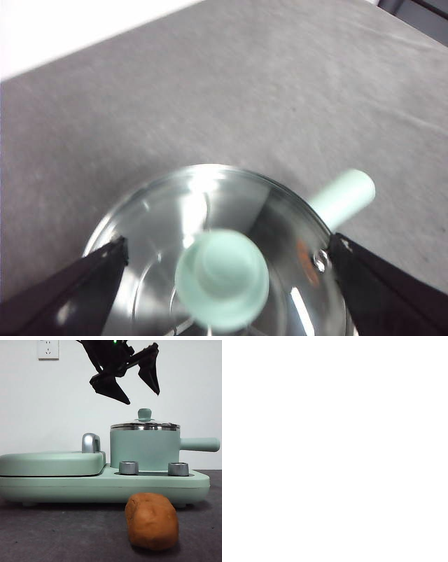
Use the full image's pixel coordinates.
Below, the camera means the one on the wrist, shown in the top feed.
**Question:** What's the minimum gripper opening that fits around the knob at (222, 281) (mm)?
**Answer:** 48 mm

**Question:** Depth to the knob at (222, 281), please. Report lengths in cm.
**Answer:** It's about 14.6 cm away.

